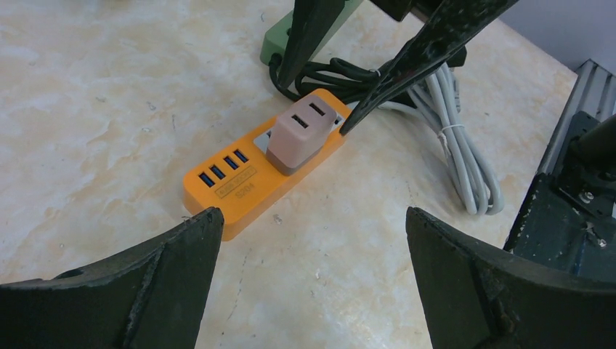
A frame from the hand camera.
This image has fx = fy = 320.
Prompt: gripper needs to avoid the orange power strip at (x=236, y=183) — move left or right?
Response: right

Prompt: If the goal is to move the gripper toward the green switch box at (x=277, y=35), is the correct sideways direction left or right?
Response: left

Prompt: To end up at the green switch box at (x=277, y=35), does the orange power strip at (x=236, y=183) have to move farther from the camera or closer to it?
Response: farther

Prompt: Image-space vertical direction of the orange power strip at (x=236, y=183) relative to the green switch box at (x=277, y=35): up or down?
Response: down

